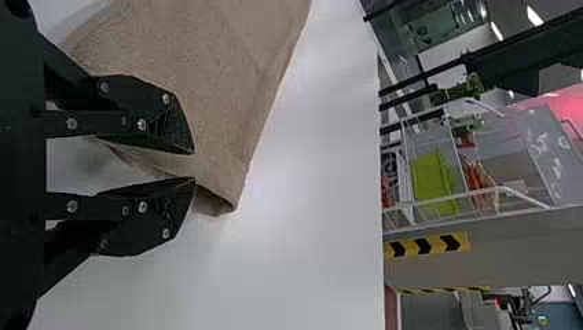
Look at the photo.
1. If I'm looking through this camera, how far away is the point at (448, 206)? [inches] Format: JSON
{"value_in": 66}
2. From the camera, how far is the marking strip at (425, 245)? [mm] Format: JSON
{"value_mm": 2199}
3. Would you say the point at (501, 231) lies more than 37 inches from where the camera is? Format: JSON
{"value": true}
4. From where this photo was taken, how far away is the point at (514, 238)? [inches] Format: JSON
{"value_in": 75}
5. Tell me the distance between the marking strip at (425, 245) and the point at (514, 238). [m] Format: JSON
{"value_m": 0.55}
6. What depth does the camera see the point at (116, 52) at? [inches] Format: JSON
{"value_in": 9}
